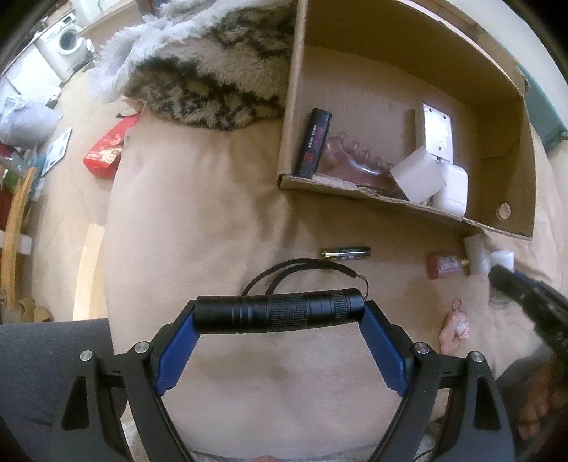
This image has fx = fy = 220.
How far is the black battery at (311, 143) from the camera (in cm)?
19.1
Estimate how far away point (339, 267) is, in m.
0.177
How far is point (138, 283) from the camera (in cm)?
16.2
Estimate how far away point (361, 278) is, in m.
0.176
